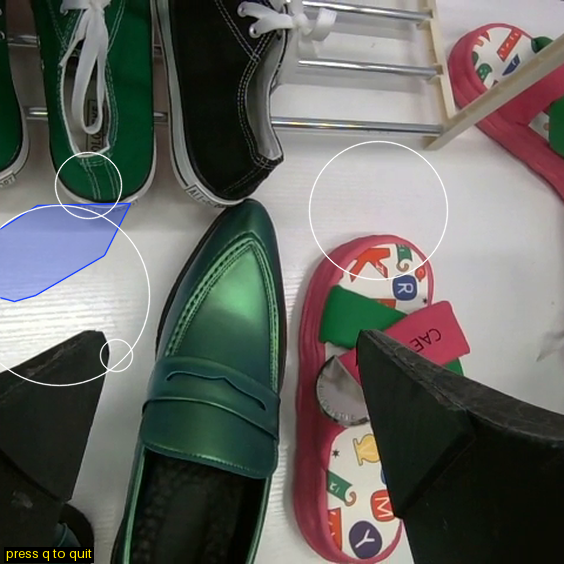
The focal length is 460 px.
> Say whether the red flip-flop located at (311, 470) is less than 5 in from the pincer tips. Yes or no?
No
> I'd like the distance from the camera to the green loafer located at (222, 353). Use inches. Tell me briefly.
The camera is 11.8 in from the green loafer located at (222, 353).
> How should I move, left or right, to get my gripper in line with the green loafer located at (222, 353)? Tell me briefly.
Left.
